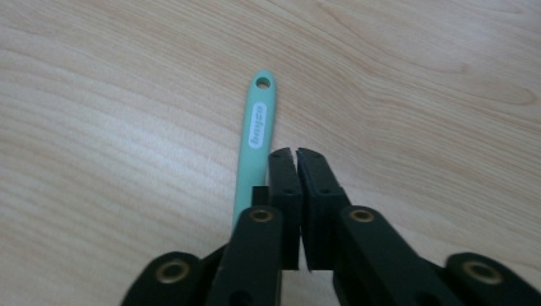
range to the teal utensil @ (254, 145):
0.132 meters
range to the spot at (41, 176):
0.128 meters
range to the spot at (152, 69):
0.149 meters
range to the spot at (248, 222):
0.067 meters
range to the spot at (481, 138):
0.151 meters
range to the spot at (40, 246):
0.119 meters
